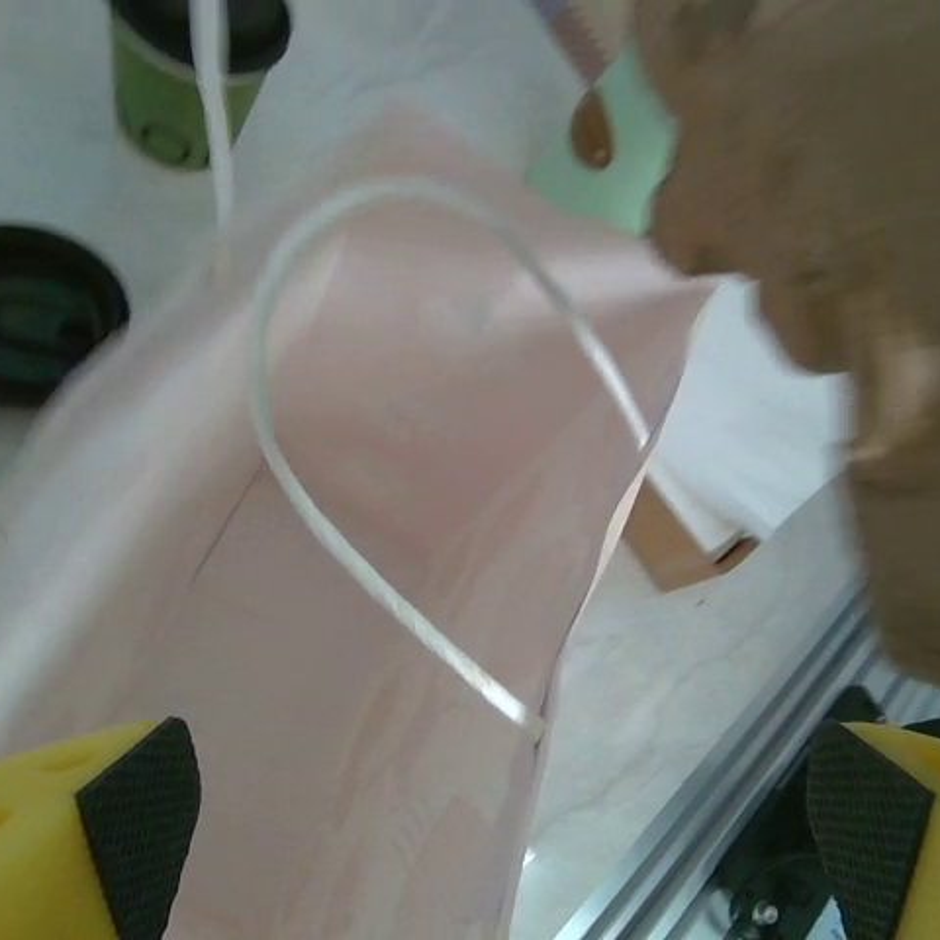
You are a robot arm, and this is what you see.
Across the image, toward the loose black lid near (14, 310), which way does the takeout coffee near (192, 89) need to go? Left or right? left
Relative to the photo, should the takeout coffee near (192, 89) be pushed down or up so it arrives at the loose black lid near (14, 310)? down
